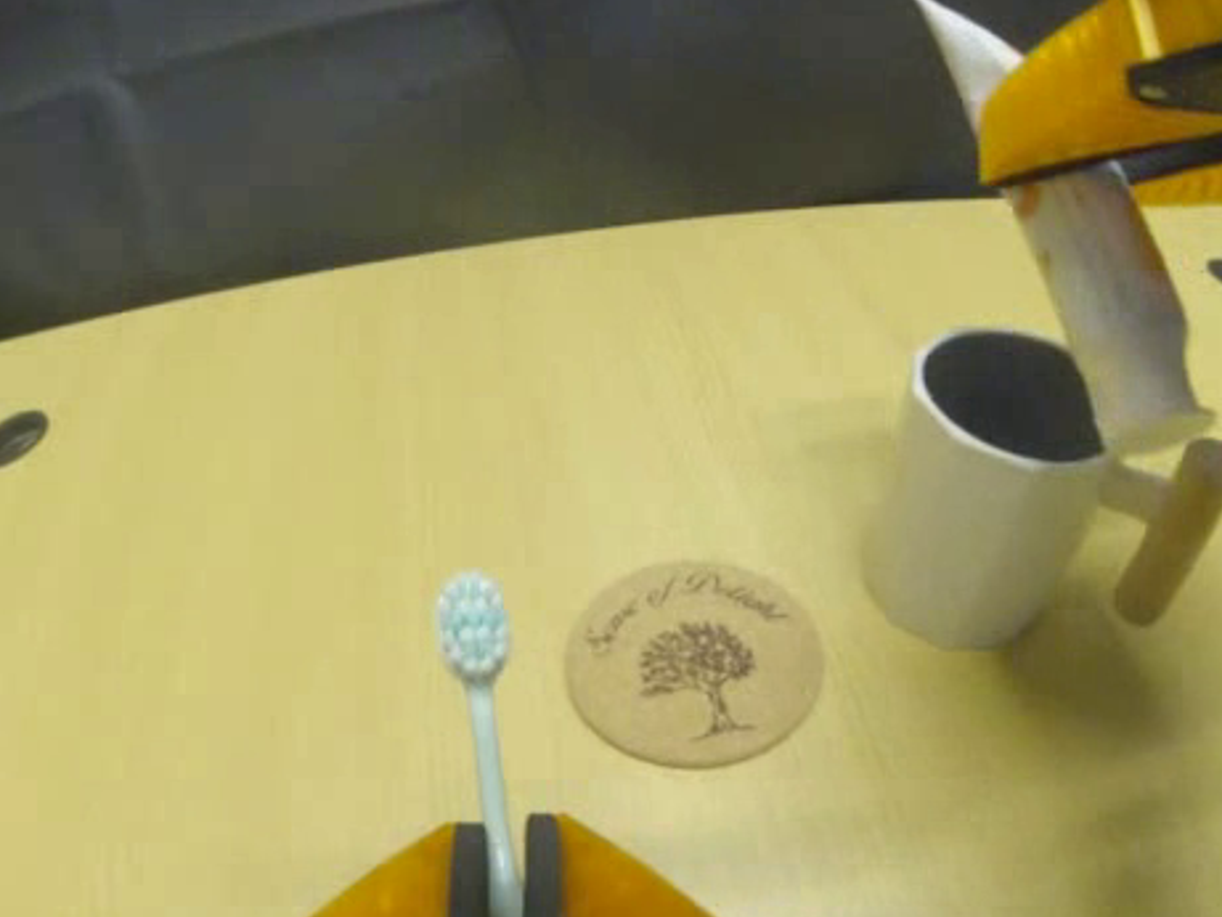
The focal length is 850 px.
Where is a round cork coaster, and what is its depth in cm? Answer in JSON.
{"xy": [698, 642], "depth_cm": 32.1}
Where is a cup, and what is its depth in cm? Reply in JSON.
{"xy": [1003, 470], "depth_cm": 24.3}
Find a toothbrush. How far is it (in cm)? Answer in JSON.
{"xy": [473, 637], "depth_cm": 15.0}
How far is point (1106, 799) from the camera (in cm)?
23.6
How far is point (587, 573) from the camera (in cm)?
36.2
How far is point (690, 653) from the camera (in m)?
0.318
